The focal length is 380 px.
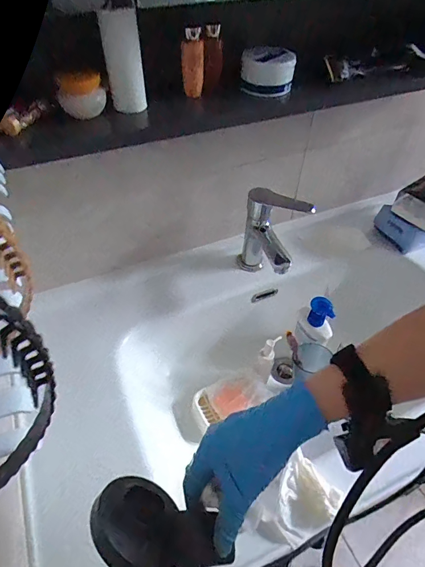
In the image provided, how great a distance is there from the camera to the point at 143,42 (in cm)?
42.1

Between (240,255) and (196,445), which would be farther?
(240,255)

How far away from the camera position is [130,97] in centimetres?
45.1

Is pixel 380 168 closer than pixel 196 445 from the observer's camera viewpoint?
No

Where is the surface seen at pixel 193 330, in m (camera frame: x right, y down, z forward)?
(-0.037, 0.091, 0.741)

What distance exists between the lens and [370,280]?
0.757 meters

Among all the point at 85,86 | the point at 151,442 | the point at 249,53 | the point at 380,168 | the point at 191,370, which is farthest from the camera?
the point at 380,168

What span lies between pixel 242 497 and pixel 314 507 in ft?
0.643

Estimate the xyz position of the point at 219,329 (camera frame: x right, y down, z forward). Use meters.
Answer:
(0.013, 0.091, 0.755)

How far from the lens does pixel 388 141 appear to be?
2.545ft

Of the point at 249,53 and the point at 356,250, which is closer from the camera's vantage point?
the point at 249,53

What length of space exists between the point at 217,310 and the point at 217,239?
15.3 cm

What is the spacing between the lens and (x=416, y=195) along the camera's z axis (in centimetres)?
70.9

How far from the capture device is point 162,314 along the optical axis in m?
0.722

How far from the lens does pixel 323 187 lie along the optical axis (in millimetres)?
857

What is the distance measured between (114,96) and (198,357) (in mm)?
476

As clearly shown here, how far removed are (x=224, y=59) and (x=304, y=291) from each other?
454mm

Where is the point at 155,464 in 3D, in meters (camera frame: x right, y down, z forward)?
(-0.092, 0.290, 0.613)

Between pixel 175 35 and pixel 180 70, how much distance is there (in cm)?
3.6

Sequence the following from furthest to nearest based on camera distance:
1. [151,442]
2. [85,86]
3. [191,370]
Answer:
[191,370], [151,442], [85,86]

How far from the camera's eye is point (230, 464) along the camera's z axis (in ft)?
1.081

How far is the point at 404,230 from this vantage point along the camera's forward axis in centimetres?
75.6

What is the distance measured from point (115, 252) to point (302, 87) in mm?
403
